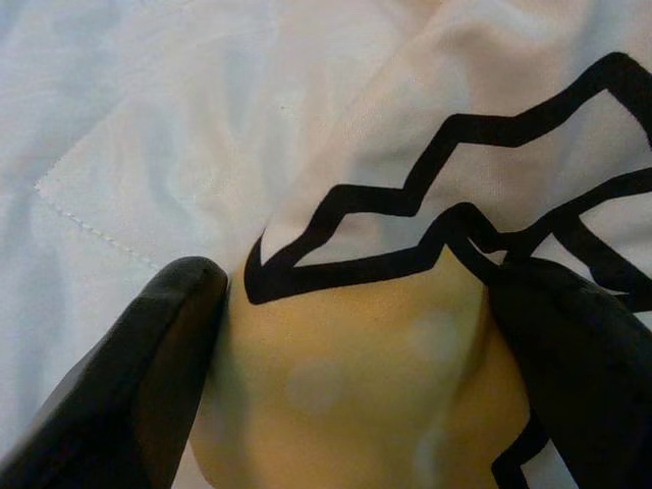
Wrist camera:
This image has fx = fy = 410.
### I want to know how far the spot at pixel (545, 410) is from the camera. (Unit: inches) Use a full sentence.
From where the picture was taken, the spot at pixel (545, 410) is about 3.1 inches away.

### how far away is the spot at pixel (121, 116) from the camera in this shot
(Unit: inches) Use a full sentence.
The range from the camera to the spot at pixel (121, 116) is 4.8 inches.

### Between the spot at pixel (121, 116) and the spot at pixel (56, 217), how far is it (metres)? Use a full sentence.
Taking depth into account, the spot at pixel (56, 217) and the spot at pixel (121, 116) are 0.035 metres apart.

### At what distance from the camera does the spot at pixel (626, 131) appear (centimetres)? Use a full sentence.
Measured from the camera, the spot at pixel (626, 131) is 8.0 centimetres away.

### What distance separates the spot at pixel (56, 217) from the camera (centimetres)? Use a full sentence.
The distance from the camera to the spot at pixel (56, 217) is 11.0 centimetres.

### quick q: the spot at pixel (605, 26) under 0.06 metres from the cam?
No.

